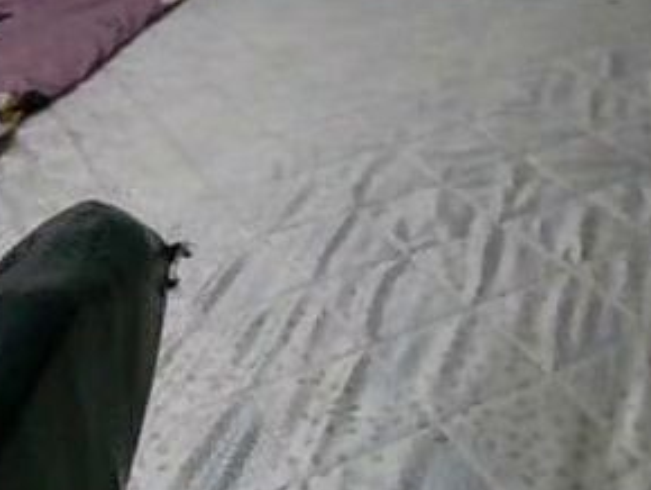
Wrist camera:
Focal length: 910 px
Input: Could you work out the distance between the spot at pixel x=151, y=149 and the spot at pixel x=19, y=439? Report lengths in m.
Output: 1.012 meters.
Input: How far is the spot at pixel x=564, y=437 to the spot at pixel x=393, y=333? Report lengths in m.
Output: 0.166 meters.
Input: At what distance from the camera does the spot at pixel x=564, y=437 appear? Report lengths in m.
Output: 0.621 meters.
